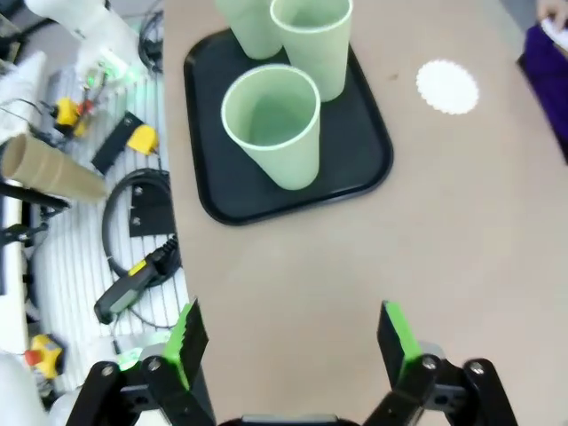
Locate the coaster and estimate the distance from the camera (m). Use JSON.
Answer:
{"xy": [448, 86], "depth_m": 0.407}

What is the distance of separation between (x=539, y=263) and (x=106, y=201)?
80.1 cm

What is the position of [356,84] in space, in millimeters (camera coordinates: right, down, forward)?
(98, -196, 427)

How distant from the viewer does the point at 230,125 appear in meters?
0.280

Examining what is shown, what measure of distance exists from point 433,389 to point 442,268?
324 millimetres

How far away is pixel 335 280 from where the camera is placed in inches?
15.33

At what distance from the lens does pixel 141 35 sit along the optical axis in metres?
0.648

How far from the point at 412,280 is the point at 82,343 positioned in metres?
0.665

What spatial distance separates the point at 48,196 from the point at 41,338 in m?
0.329

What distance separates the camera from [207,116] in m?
0.458

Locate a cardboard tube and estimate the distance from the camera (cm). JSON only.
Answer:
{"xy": [49, 169], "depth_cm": 46.4}

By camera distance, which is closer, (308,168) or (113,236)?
(308,168)

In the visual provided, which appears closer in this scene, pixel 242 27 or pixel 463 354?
pixel 463 354

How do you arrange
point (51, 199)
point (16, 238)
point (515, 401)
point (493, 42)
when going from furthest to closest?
1. point (16, 238)
2. point (51, 199)
3. point (493, 42)
4. point (515, 401)

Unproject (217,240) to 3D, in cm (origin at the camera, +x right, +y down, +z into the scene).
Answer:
(-9.4, 2.5, 42.3)

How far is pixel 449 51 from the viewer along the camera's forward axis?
417 millimetres

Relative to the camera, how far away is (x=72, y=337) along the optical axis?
573 mm

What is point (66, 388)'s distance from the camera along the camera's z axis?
0.549 metres

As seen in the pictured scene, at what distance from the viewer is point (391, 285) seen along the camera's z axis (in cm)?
37.6
